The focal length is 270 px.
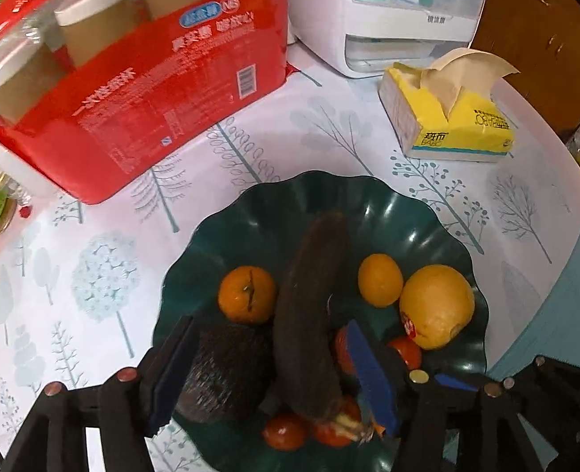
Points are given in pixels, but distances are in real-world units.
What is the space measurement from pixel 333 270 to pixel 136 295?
0.526 feet

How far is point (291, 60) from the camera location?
0.316 metres

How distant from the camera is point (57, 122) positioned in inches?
5.02

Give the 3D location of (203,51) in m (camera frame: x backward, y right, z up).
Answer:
(-0.177, -0.067, 0.152)

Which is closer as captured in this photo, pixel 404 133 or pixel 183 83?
pixel 183 83

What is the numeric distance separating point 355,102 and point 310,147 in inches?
3.54

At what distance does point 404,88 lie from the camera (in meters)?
0.220

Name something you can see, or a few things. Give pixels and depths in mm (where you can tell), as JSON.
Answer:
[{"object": "yellow tissue box", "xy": [448, 124], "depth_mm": 202}, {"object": "dark green wavy plate", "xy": [395, 204], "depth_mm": 199}, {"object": "avocado", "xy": [226, 373], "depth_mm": 127}, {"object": "tangerine", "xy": [246, 299], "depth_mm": 158}, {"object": "blackened banana", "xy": [306, 306], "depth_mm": 156}, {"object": "white appliance", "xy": [395, 4]}]

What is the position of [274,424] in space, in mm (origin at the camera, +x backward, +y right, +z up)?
(-140, -8, -116)

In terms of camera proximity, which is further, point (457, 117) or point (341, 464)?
point (457, 117)

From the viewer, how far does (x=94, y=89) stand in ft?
0.441

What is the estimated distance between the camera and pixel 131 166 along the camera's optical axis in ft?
0.740

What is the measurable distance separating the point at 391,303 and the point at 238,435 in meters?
0.137

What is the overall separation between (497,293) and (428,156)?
5.74 inches

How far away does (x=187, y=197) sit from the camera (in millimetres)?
234

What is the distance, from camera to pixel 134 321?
0.189 m

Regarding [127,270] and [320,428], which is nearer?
[320,428]

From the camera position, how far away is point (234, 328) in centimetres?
14.8
